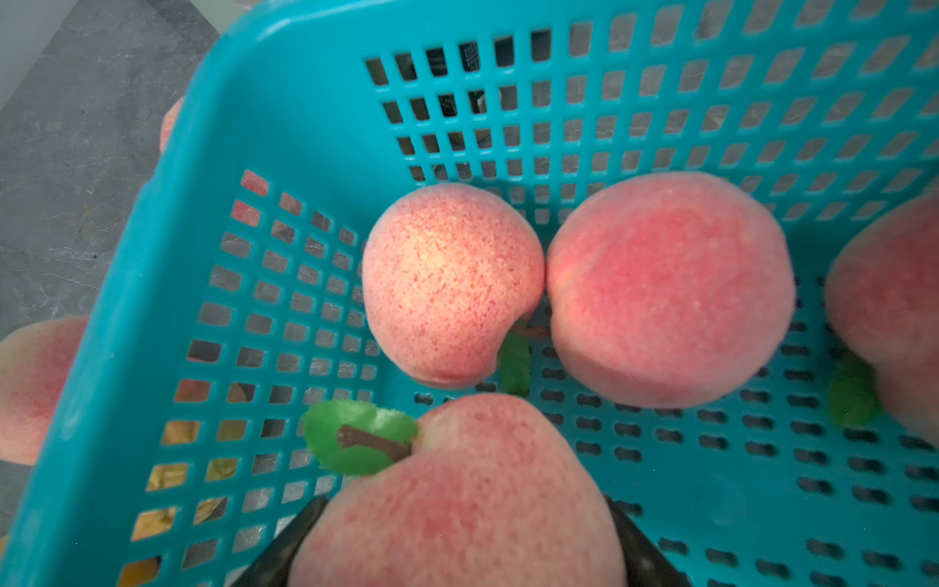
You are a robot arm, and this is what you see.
Reaching the peach at (455, 258) means the fingers travel 0.2cm to the left, 5.2cm up and 3.1cm forward.
